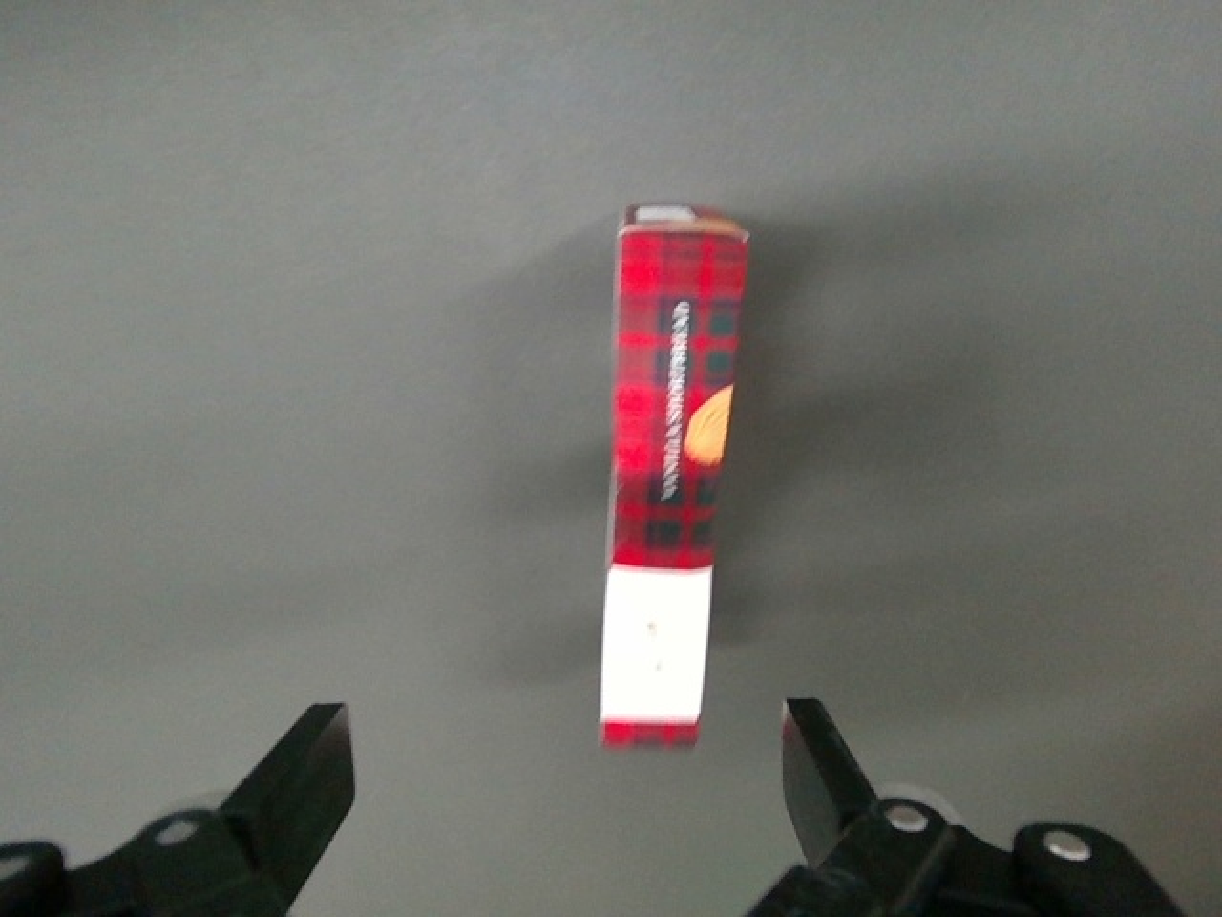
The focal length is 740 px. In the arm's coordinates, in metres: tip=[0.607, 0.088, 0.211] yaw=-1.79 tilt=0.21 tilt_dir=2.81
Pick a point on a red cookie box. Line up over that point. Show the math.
Red cookie box: at (667, 488)
Where the gripper would land: (598, 418)
Error right in the picture ≈ 0.029 m
Error up in the picture ≈ 0.005 m, after correcting for the viewing angle (in raw pixels, the point is below the landing spot)
Picture right, in the arm's axes = (cos(yaw), sin(yaw)) = (cos(-1.79), sin(-1.79)) = (-0.217, -0.976)
Picture up, in the arm's axes = (-sin(yaw), cos(yaw)) = (0.976, -0.217)
Move = error right × picture right + error up × picture up = 0.029 × (-0.217, -0.976) + 0.005 × (0.976, -0.217) = (-0.001, -0.029) m
Goal = tip + move = (0.607, 0.088) + (-0.001, -0.029) = (0.606, 0.059) m
Distance to move = √((-0.001)² + (-0.029)²) = 0.029 m
Lined up already (within 0.02 m)? 0.029 ≥ 0.02, so no
